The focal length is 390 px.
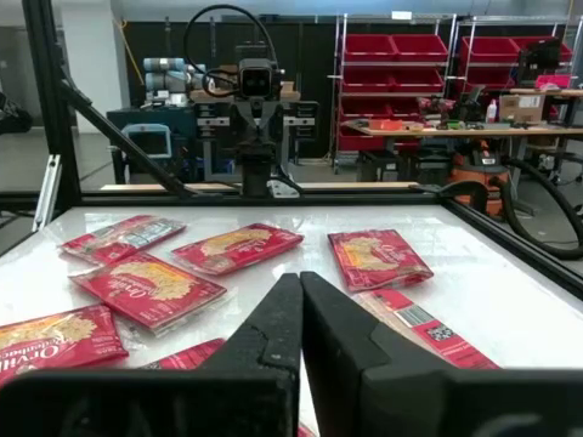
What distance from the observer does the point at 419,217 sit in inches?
27.52

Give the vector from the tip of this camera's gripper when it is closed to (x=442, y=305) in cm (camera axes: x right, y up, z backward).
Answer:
(16.1, -7.4, -32.9)

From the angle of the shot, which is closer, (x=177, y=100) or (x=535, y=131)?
(x=177, y=100)

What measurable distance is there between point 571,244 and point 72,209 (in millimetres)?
2924

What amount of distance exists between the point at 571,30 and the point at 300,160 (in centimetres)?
314.9

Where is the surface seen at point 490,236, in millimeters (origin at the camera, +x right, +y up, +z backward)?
(301, -27, -626)

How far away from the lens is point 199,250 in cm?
52.4

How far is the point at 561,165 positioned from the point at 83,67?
16.670 ft

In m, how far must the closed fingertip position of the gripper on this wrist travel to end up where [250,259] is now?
0.395

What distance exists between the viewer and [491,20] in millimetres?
4196

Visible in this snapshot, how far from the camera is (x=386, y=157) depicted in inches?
118.93

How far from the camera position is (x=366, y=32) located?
13.534 feet

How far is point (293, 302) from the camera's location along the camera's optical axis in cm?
8.4

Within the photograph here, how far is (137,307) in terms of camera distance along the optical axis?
384 millimetres

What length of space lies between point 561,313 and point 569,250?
2523 millimetres

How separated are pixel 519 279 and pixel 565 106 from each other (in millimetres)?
3860

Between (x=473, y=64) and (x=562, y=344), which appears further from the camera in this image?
(x=473, y=64)

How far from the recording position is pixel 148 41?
3.935 meters

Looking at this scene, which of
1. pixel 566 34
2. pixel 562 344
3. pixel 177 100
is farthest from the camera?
pixel 566 34

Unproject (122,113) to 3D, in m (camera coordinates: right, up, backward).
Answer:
(-1.085, 0.671, -2.430)

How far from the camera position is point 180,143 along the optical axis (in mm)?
2515

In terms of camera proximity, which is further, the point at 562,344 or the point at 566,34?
the point at 566,34

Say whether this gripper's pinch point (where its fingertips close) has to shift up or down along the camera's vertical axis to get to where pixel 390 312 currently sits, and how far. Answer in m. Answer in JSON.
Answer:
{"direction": "down", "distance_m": 0.073}

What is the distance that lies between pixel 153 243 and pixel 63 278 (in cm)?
13.0

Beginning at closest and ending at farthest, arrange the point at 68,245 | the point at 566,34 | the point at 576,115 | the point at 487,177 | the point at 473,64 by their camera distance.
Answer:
the point at 68,245, the point at 487,177, the point at 576,115, the point at 473,64, the point at 566,34

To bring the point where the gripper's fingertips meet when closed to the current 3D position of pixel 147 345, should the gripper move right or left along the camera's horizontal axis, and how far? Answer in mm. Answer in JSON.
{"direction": "left", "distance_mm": 133}

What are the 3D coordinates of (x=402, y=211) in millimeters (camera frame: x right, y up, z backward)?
(198, 12, -732)
